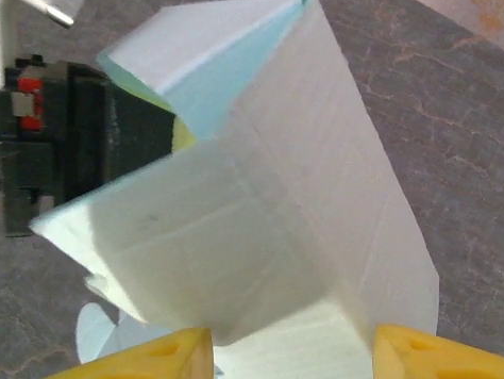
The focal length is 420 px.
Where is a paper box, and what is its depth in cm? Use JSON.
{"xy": [272, 236], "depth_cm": 7.6}
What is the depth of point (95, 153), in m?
0.190
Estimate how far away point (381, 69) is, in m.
0.465
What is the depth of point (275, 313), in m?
0.088
